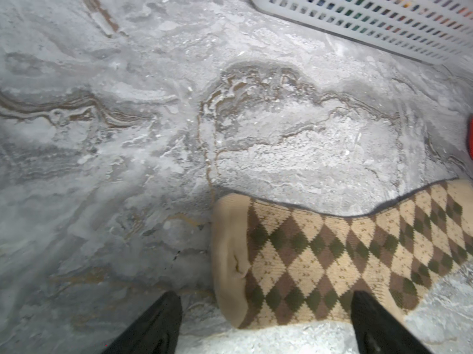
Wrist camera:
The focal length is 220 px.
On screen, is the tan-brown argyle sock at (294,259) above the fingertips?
yes
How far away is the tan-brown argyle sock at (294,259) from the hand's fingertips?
2.8 in
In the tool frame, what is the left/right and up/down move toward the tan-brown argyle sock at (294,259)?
right: 0.8 in / down: 1.3 in
